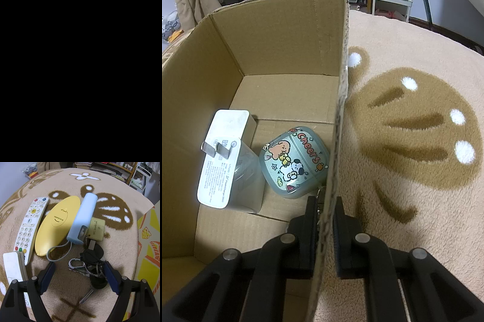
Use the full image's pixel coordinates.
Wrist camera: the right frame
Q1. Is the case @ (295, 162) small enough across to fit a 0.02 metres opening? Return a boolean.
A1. False

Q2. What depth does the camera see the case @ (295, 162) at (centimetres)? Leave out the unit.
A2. 14.8

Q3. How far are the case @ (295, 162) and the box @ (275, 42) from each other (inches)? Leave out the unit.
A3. 5.2

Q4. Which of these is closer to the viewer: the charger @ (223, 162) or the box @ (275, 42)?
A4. charger

